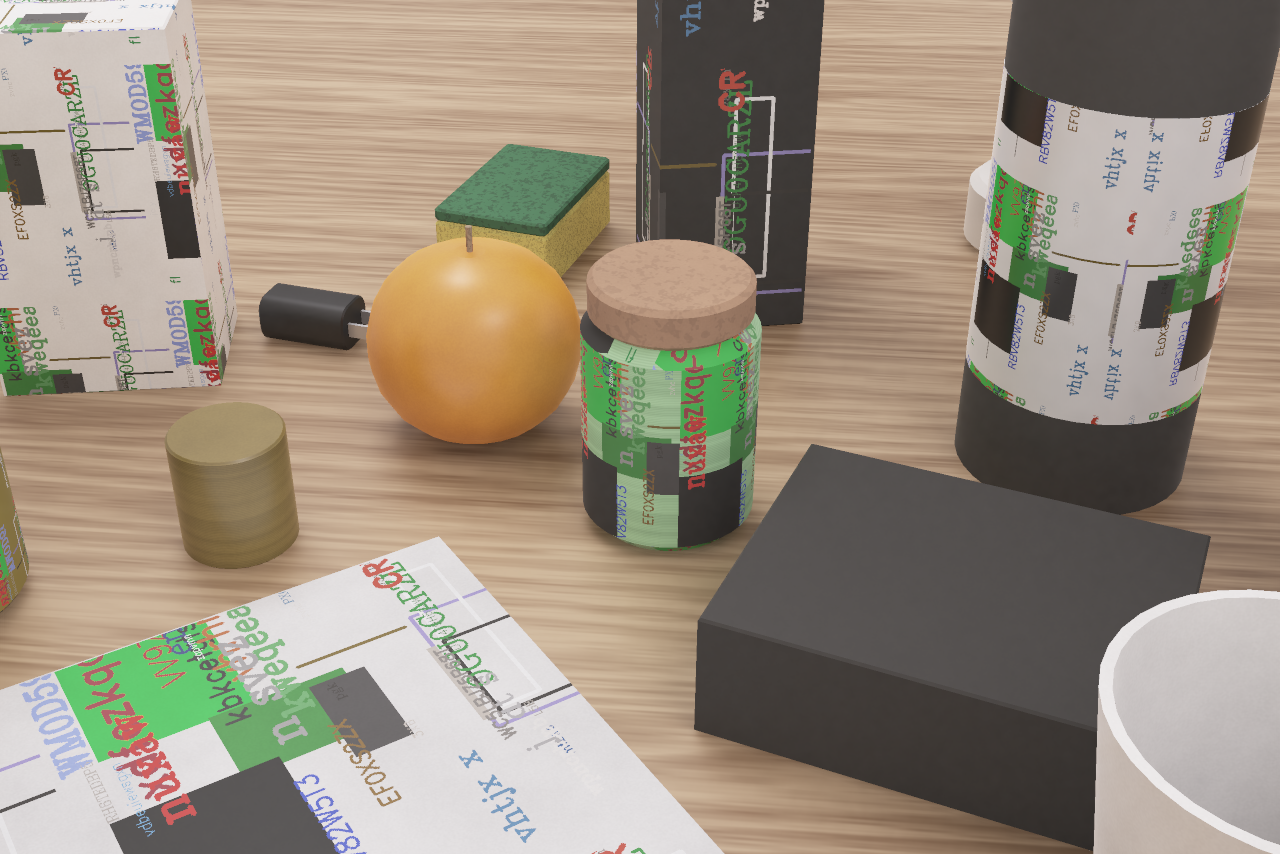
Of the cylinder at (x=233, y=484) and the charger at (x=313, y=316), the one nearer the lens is the cylinder.
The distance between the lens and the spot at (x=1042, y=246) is 53.7 cm.
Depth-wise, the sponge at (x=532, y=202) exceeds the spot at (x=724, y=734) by 25.4 cm.
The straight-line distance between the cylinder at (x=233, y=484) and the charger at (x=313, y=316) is 15.8 cm.
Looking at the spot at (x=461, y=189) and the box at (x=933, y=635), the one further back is the spot at (x=461, y=189).
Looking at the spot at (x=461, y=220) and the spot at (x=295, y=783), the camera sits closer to the spot at (x=295, y=783).
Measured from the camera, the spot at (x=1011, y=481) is 58.7 cm away.
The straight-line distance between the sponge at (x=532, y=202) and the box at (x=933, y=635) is 35.1 cm.
